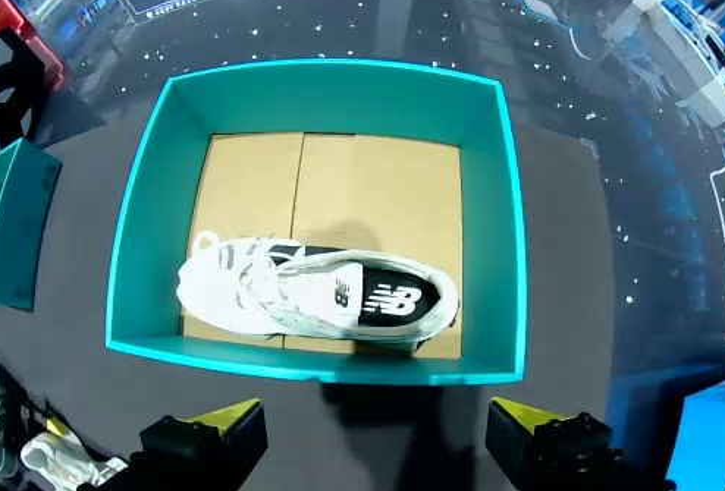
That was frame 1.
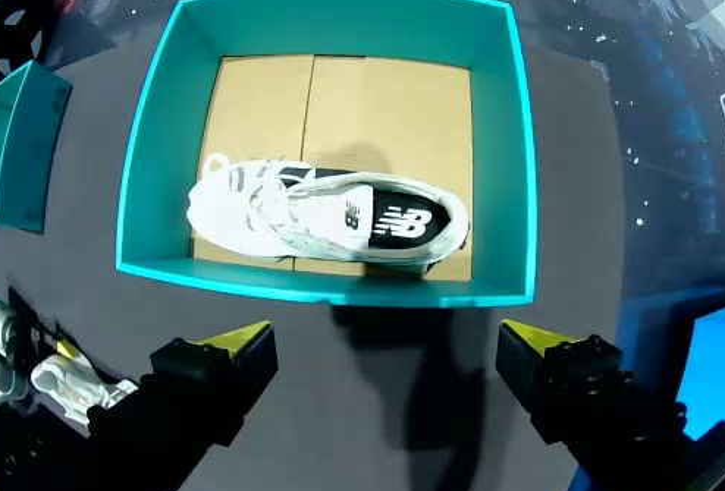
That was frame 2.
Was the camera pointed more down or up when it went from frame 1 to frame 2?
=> Down
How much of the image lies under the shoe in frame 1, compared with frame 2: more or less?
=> Less
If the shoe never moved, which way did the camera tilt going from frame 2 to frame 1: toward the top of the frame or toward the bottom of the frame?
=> Toward the top of the frame
